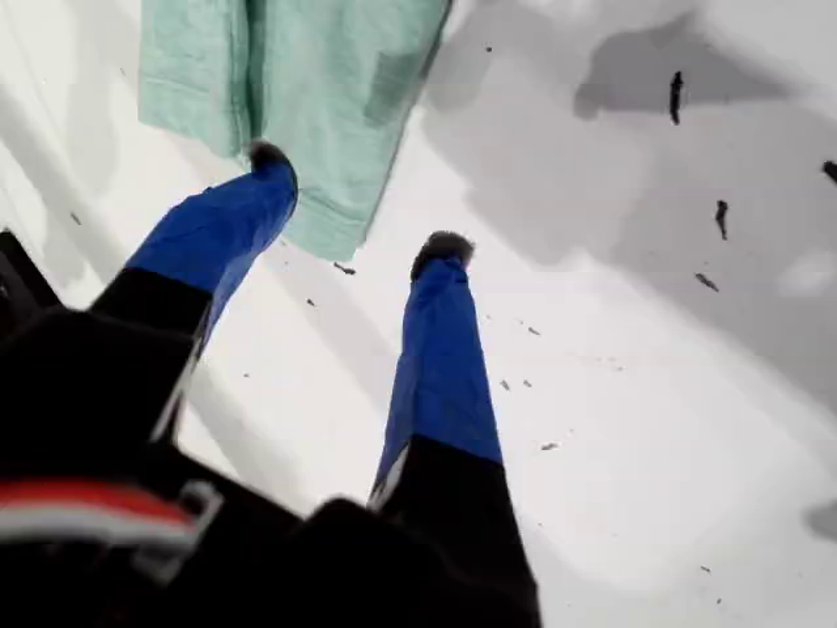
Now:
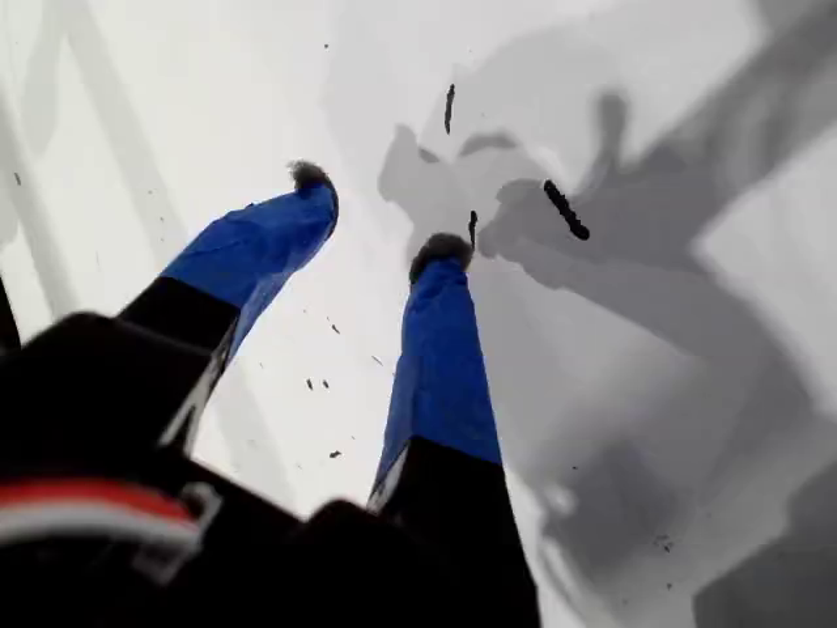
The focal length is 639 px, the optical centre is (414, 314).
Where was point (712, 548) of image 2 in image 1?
out of view
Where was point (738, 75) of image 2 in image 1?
out of view
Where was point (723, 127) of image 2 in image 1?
out of view
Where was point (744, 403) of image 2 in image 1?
out of view
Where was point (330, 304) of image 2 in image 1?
[542, 314]
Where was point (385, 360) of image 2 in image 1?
[622, 363]
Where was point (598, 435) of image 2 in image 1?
out of view
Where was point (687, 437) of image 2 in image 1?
out of view
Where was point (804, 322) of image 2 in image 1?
out of view
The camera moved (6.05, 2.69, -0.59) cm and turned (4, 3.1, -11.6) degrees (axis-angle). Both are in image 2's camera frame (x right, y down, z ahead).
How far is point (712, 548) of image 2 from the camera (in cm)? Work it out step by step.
In image 1: out of view, so can't triangulate
Depth ≈ 15.5 cm
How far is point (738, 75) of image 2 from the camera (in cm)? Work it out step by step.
In image 1: out of view, so can't triangulate
Depth ≈ 12.6 cm
